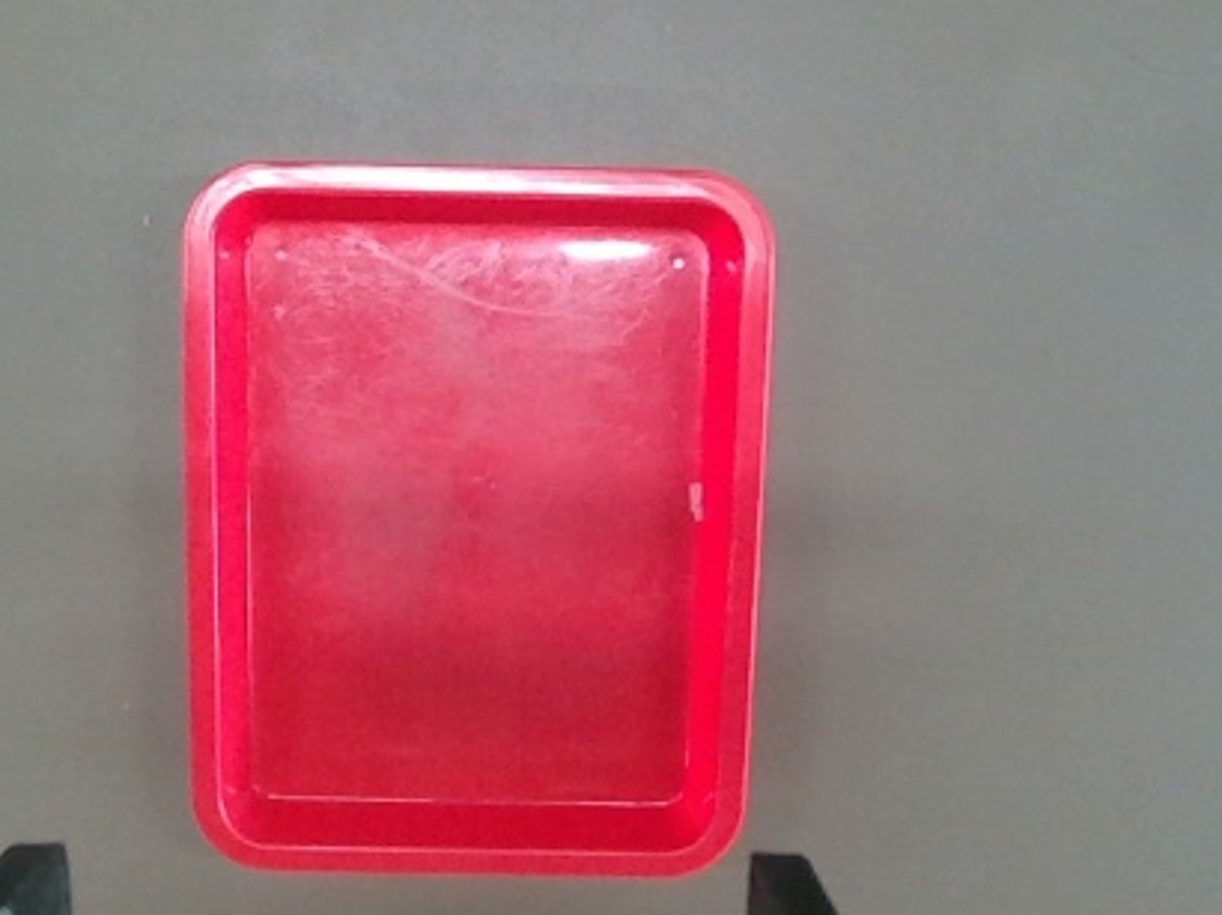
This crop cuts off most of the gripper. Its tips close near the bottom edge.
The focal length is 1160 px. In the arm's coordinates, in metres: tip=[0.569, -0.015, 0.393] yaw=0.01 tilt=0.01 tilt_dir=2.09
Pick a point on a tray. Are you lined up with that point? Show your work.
Tray: at (478, 385)
Spot straight below the gripper: (471, 495)
Gap right in the picture: about 0.004 m
Gap up in the picture: about 0.053 m
Picture right, in the arm's axes = (cos(yaw), sin(yaw)) = (cos(0.01), sin(0.01)) = (1.000, 0.010)
Picture up, in the arm's axes = (-sin(yaw), cos(yaw)) = (-0.010, 1.000)
Move = gap right * picture right + gap up * picture up = 0.004 * (1.000, 0.010) + 0.053 * (-0.010, 1.000) = (0.003, 0.053) m
Goal = tip + move = (0.569, -0.015) + (0.003, 0.053) = (0.572, 0.038) m
Distance to move = sqrt(0.003^2 + 0.053^2) = 0.053 m
Lined up (within 0.02 m)? 0.053 >= 0.02, so no
